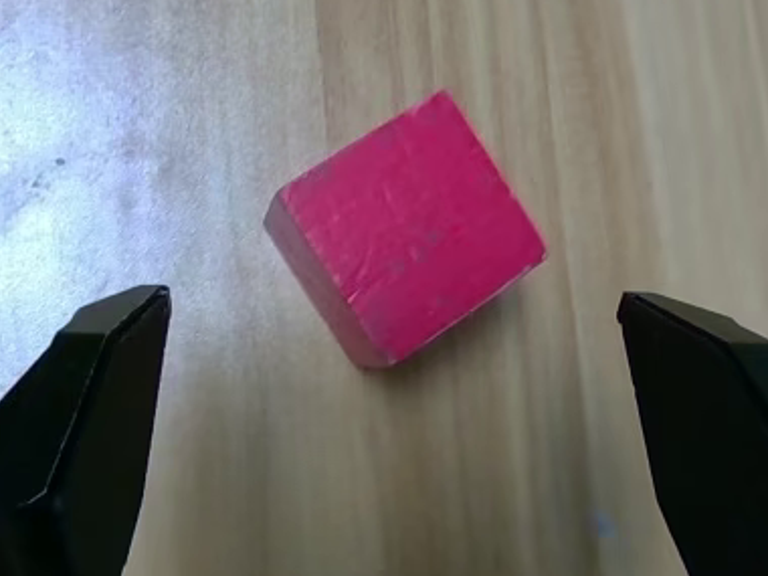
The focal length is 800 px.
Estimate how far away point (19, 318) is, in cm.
17.2
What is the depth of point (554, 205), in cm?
19.3
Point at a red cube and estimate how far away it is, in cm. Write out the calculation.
Pixel: (405, 229)
Endpoints: (347, 146), (461, 321)
Span in the image = √((461 - 347)² + (321 - 146)²) = 209 px
True span ≈ 4.0 cm
Distance from the camera = focal length × true span / span in the image = 800 × 4.0 / 209 = 15.3 cm
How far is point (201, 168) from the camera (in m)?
0.182
